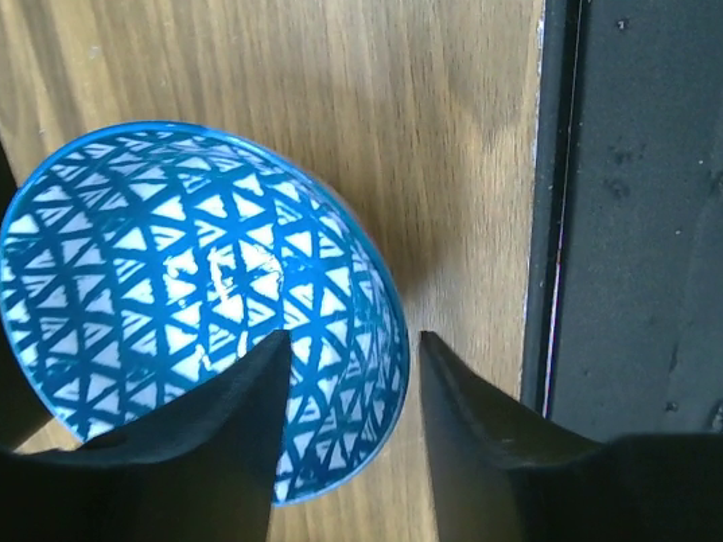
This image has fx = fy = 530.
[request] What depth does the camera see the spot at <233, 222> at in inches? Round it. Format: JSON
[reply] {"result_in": 7}
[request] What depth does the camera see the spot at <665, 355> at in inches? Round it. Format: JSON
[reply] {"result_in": 7}
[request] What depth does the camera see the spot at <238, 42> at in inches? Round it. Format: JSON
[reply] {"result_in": 7}
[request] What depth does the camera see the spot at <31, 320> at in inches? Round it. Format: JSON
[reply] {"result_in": 6}
